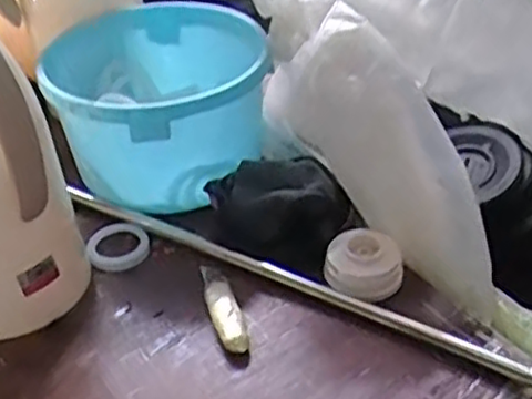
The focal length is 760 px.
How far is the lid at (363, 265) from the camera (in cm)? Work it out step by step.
Endpoints: (323, 268), (404, 268)
True size ~ 7.2 cm
Size in pixels = 404 - 323 = 81 px
Distance from the camera = focal length * true size / size in pixels = 760 * 7.2 / 81 = 67.6 cm
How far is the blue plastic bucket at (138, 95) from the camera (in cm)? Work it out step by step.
Endpoints: (36, 68), (270, 68)
True size ~ 24.8 cm
Size in pixels = 270 - 36 = 234 px
Distance from the camera = focal length * true size / size in pixels = 760 * 24.8 / 234 = 80.5 cm
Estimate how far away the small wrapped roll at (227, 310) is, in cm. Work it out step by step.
Endpoints: (204, 265), (242, 354)
True size ~ 8.4 cm
Size in pixels = sqrt((242 - 204)**2 + (354 - 265)**2) = 97 px
Distance from the camera = focal length * true size / size in pixels = 760 * 8.4 / 97 = 65.8 cm
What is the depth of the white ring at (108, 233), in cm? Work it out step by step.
Endpoints: (85, 247), (150, 247)
True size ~ 6.1 cm
Size in pixels = 150 - 85 = 65 px
Distance from the camera = focal length * true size / size in pixels = 760 * 6.1 / 65 = 71.3 cm
